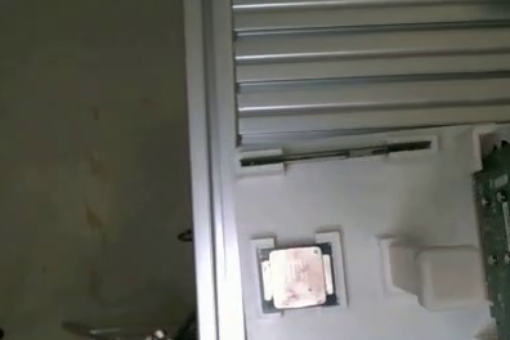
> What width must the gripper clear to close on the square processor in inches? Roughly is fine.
2 inches
